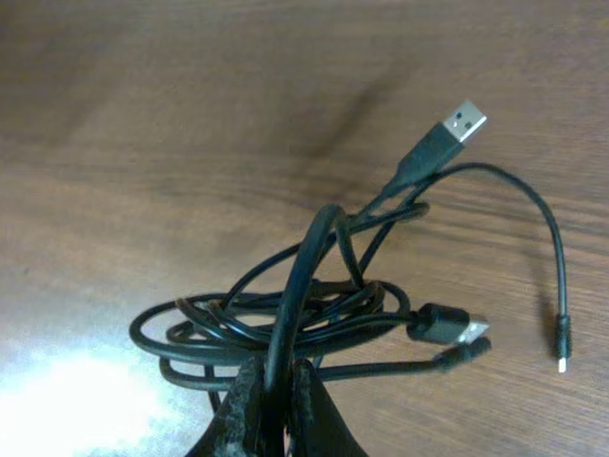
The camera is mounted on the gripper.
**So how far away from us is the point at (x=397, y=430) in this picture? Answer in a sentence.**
It's 24.5 cm away.

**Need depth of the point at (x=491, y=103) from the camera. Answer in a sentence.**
That's 26.4 cm.

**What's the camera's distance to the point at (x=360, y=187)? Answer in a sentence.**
That's 28.5 cm.

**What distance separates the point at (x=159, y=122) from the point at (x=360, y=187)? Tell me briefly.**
Straight line: 20.3 cm.

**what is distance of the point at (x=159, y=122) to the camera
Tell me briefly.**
Roughly 37.0 cm from the viewpoint.

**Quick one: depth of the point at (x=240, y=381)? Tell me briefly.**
Maybe 7.9 cm.

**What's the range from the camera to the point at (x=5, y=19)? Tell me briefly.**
Approximately 51.3 cm.

